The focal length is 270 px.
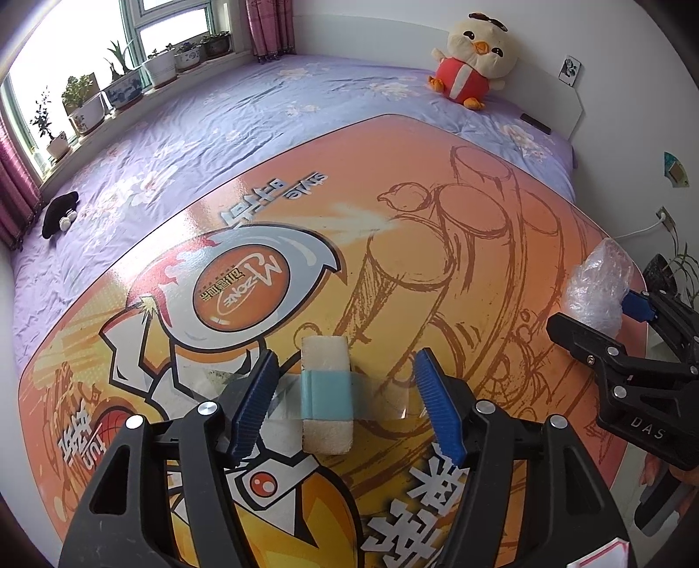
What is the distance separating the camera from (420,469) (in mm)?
95

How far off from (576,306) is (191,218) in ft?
0.984

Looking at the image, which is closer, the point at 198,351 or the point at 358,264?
the point at 198,351

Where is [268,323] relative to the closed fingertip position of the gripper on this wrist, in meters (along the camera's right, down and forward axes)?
(-0.042, -0.016, 0.005)

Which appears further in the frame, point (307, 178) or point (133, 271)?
point (307, 178)

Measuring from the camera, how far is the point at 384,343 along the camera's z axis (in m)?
0.129

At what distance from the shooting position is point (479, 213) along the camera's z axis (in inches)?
7.26

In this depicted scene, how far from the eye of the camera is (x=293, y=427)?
107mm

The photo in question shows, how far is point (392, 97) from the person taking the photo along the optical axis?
2.921 feet

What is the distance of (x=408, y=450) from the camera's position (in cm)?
10.0

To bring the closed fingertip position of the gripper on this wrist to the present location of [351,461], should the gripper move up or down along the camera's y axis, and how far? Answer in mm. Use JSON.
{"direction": "down", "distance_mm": 40}

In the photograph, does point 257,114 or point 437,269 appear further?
point 257,114

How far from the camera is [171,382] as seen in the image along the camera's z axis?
0.377 ft

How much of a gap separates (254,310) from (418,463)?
0.113 m

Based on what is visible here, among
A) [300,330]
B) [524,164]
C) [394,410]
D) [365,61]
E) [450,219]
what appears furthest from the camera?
[365,61]

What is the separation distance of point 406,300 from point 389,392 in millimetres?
51

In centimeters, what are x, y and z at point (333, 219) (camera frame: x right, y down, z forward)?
(-0.9, -4.6, 17.8)

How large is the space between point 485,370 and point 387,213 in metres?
0.120

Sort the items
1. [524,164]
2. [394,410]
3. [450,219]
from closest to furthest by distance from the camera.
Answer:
[394,410], [450,219], [524,164]

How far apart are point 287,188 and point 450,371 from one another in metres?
0.174

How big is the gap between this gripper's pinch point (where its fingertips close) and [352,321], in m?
0.018

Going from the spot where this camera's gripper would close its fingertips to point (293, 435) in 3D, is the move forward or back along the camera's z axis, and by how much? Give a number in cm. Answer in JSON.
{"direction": "back", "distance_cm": 2.6}

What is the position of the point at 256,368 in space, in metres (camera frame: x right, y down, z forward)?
(-0.034, 0.030, 0.093)

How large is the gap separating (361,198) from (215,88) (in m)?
1.519

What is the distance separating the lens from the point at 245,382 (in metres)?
0.085

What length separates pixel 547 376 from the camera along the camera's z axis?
0.114m

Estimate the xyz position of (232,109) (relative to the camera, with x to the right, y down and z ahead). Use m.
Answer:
(-0.493, -0.757, 0.880)
